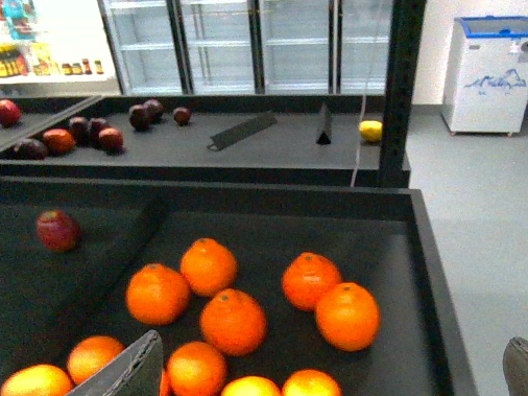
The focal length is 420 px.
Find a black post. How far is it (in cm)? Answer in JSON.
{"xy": [398, 94], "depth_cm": 84.3}
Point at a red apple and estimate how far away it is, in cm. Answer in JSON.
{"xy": [56, 231], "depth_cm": 83.7}
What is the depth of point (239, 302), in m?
0.601
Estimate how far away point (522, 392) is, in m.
0.093
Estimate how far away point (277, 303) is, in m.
0.728
